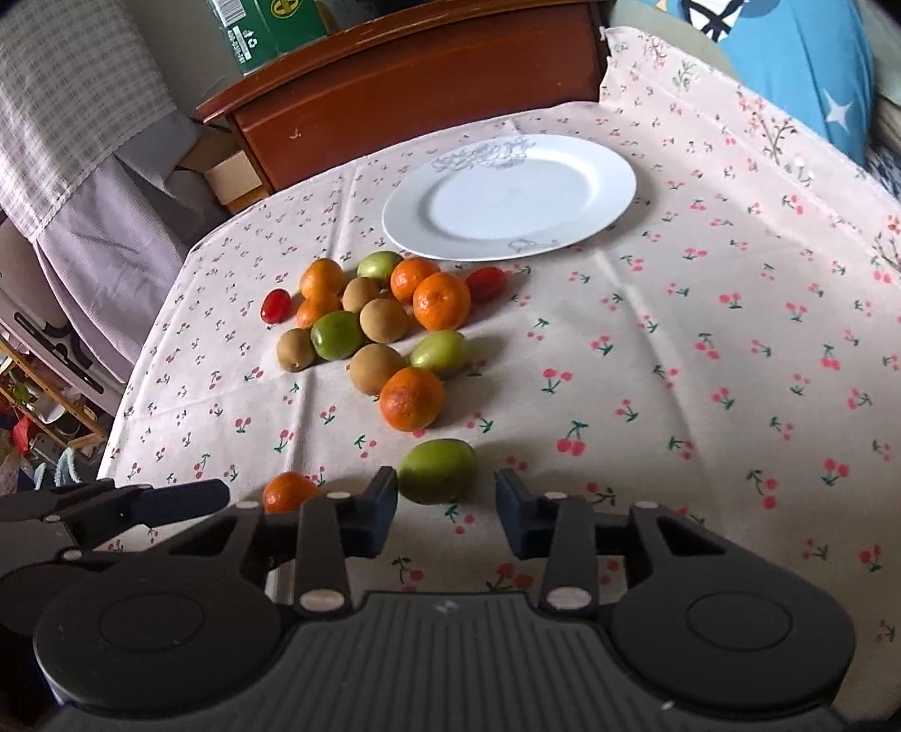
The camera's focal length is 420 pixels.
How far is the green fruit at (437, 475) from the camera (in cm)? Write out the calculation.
True span ≈ 2.7 cm
Endpoints: (435, 440), (439, 504)
Span in the image = sqrt((439 - 435)^2 + (504 - 440)^2) = 64 px
Depth = focal length * true span / span in the image = 420 * 2.7 / 64 = 17.7 cm
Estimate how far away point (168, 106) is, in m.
0.52
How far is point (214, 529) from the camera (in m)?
0.08
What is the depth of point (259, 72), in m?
0.34
